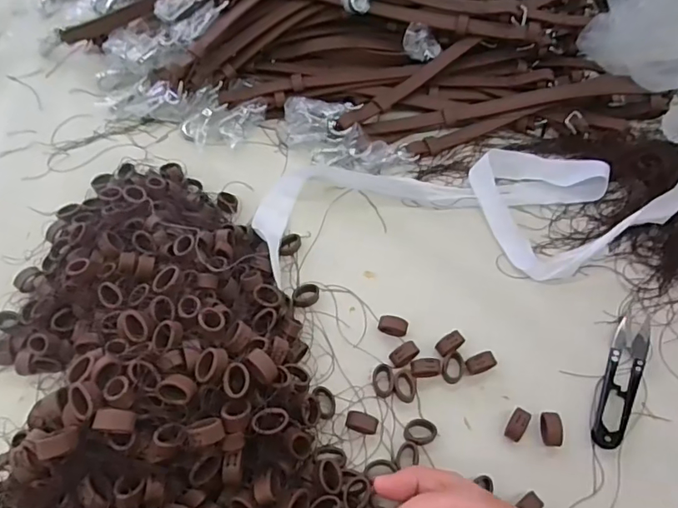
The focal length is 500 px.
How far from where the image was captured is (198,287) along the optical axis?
13.36 inches

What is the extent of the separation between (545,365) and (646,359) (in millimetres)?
68

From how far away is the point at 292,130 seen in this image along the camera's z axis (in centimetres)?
46.1

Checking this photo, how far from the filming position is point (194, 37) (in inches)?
18.71

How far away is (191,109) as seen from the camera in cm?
48.6

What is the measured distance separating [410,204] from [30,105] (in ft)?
1.29

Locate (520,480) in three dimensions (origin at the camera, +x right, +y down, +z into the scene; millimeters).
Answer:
(115, 143, 313)

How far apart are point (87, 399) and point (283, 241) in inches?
7.29

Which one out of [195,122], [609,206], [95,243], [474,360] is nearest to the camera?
[474,360]

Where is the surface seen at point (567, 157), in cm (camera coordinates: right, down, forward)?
(20.6, -8.7, 44.7)

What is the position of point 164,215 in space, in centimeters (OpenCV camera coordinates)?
(-13.3, -3.0, 38.4)

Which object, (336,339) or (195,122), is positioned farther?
(195,122)

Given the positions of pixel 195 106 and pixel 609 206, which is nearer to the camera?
pixel 609 206

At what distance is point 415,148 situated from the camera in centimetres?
45.0

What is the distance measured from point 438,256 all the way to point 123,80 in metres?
0.37

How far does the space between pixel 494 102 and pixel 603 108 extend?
4.07 inches

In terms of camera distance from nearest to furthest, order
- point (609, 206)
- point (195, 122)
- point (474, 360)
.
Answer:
point (474, 360) → point (609, 206) → point (195, 122)

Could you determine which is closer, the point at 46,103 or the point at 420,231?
the point at 420,231

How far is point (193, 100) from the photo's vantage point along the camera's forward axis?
0.48 meters

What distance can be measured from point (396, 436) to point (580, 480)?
117mm

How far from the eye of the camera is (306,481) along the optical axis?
302mm

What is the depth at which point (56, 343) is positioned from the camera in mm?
344

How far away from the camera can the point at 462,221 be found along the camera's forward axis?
419mm
